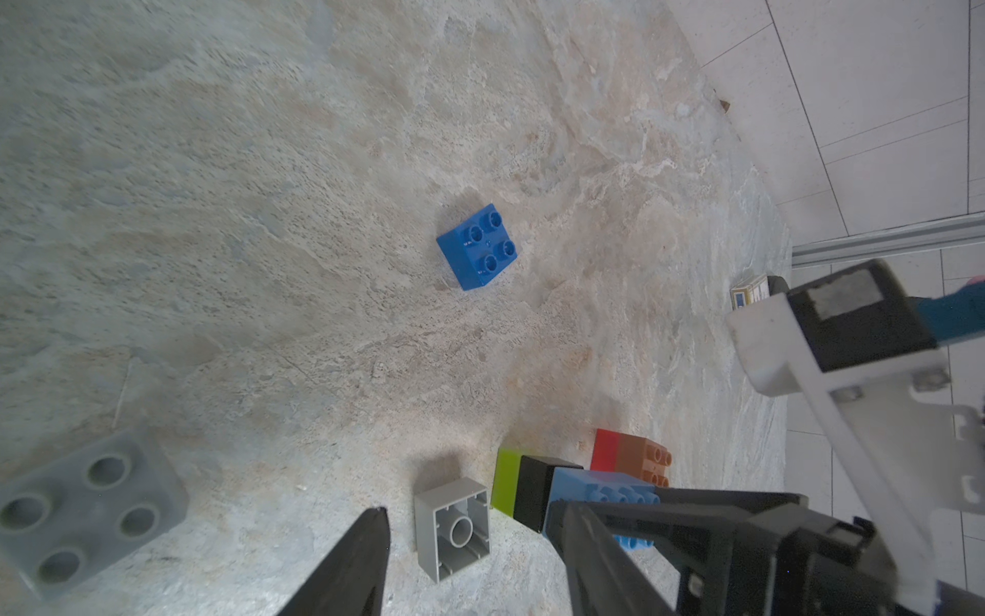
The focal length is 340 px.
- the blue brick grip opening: 4 centimetres
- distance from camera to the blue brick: 18 centimetres
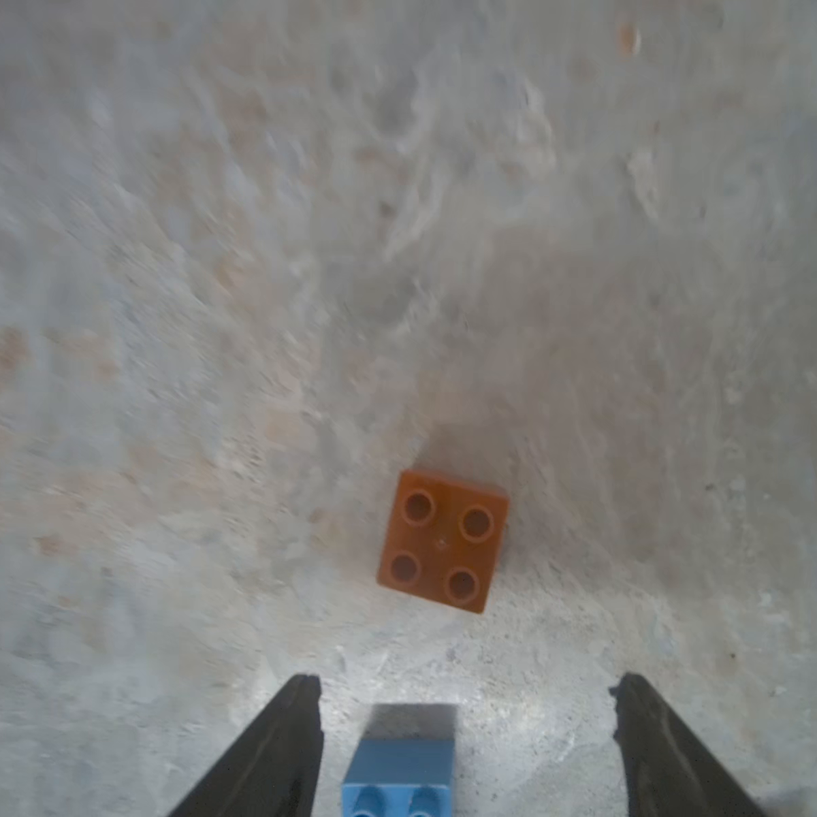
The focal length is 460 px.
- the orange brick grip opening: 3 centimetres
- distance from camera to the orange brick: 13 centimetres
